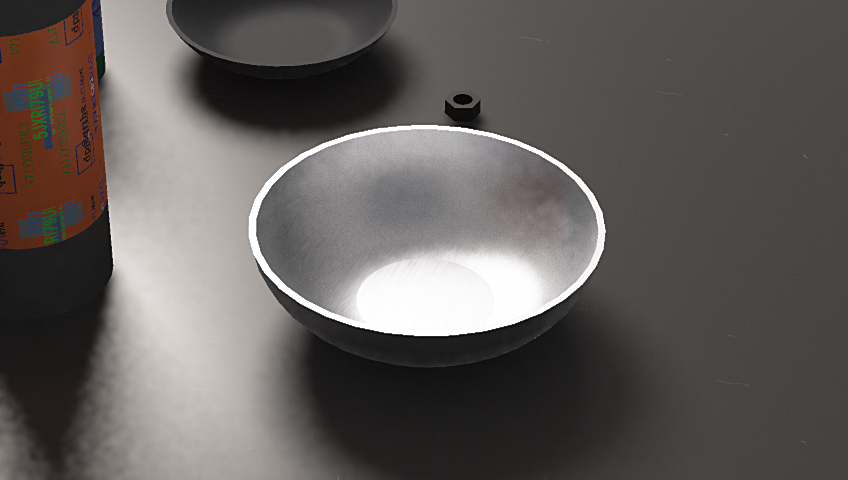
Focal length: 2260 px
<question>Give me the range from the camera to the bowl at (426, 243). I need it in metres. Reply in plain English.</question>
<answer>1.072 m, roughly.</answer>
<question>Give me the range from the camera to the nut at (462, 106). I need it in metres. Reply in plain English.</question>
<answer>1.162 m, roughly.</answer>
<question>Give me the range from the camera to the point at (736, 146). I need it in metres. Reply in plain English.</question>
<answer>1.151 m, roughly.</answer>
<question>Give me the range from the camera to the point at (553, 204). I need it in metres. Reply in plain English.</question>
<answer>1.055 m, roughly.</answer>
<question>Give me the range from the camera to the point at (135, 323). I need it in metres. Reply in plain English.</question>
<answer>1.028 m, roughly.</answer>
